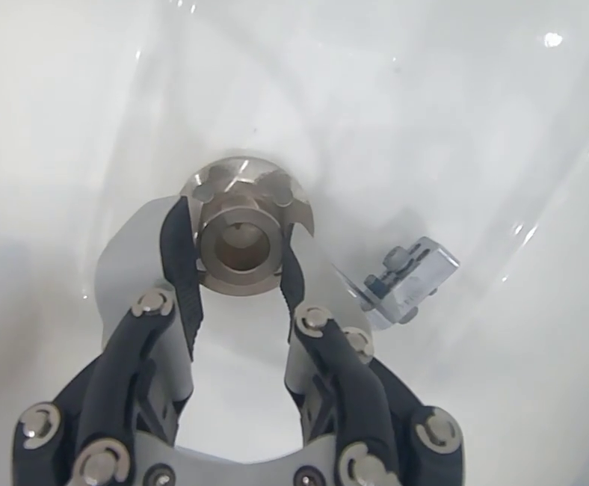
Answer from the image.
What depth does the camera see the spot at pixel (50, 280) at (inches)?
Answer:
5.6 inches
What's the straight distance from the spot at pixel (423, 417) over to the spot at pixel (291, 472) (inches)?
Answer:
1.2 inches
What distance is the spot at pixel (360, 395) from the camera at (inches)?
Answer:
3.1 inches
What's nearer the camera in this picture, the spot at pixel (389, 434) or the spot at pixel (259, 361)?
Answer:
the spot at pixel (389, 434)
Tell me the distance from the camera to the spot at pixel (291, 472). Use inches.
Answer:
2.5 inches
